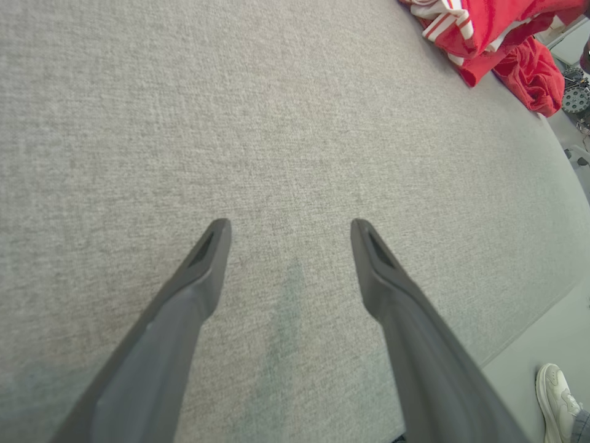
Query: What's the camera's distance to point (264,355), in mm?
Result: 120 millimeters, roughly.
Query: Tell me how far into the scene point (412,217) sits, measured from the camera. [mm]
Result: It's roughly 186 millimeters from the lens.
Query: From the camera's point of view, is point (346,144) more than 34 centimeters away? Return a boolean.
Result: false
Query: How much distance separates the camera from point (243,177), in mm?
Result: Roughly 127 millimeters.
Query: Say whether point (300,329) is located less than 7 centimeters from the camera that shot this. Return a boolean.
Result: false
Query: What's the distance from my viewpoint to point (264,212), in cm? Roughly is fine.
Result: That's 13 centimeters.
